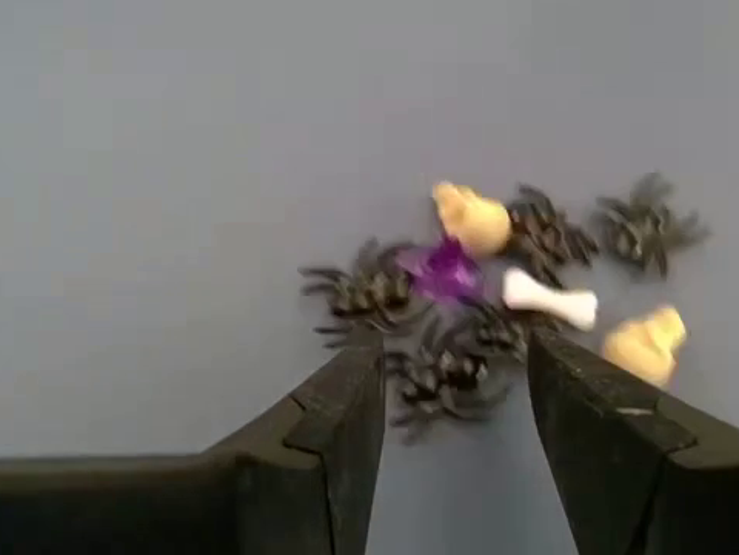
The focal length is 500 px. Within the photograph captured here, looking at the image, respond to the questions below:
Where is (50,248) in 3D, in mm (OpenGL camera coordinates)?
(-82, 7, -135)

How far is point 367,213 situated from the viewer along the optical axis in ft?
0.452

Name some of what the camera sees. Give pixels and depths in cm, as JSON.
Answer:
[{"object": "dark spider", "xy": [439, 375], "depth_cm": 11.9}]

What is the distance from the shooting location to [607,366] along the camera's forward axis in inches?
3.25

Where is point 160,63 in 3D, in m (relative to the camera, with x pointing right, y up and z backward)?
(-0.064, 0.066, -0.159)

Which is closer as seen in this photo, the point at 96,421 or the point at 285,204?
the point at 96,421

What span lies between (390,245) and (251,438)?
78 mm

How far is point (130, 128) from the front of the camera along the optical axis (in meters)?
0.149

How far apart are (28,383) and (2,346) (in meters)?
0.012

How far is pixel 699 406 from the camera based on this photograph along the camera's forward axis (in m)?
0.117

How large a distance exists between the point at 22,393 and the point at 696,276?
0.562ft

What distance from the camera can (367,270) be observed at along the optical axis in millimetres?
130

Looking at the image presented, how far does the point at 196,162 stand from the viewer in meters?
0.145

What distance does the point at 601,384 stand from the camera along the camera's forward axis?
0.245 ft

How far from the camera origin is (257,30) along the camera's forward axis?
16.4 centimetres

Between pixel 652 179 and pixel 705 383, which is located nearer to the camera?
pixel 705 383

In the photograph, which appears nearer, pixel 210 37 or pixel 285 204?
pixel 285 204
